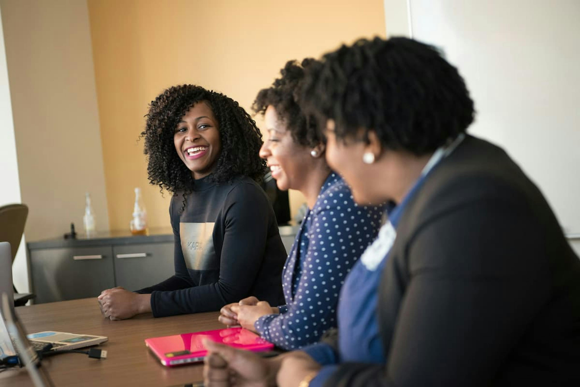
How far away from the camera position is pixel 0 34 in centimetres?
397

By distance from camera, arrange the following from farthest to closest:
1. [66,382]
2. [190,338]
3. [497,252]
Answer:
1. [190,338]
2. [66,382]
3. [497,252]

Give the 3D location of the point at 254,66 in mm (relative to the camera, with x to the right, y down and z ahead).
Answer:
(-248, -882, 4332)

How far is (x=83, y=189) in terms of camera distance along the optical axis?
4523mm

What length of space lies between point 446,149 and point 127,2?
410 centimetres

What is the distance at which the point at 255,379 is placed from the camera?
109cm

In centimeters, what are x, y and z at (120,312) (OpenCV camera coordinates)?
(-51, 36, 187)

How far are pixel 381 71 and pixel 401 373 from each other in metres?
0.42

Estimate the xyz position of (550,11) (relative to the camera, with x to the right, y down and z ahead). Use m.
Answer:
(1.19, -0.83, 2.86)

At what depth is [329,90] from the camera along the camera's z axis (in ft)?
3.05

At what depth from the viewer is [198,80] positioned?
176 inches

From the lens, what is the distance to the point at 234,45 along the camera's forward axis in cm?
438

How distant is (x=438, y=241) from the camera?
0.81 metres

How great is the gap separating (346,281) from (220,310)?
85 cm

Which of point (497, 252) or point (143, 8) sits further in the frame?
point (143, 8)

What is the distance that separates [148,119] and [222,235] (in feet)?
1.99

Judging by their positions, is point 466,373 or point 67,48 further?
point 67,48

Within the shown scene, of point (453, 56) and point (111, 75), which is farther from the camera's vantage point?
point (111, 75)

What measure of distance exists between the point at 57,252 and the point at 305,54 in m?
2.08

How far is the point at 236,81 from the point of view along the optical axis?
4379 mm

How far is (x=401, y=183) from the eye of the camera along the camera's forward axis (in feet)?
3.19

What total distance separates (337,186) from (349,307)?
0.43 m

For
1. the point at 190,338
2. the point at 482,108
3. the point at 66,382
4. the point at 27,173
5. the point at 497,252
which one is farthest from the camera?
the point at 27,173
